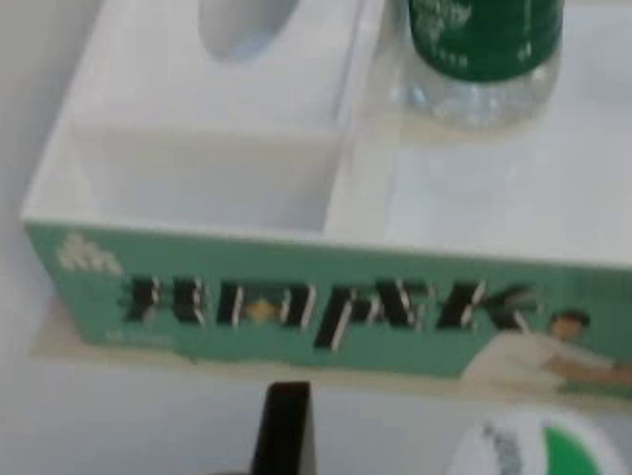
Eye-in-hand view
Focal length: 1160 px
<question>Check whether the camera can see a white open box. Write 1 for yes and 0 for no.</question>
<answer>1</answer>
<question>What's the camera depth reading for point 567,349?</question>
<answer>The camera depth at point 567,349 is 15.4 inches.</answer>
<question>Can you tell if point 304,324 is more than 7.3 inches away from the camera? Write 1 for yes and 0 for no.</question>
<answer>1</answer>
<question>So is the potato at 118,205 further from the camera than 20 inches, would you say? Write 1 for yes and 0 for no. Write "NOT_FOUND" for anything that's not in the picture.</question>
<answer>NOT_FOUND</answer>
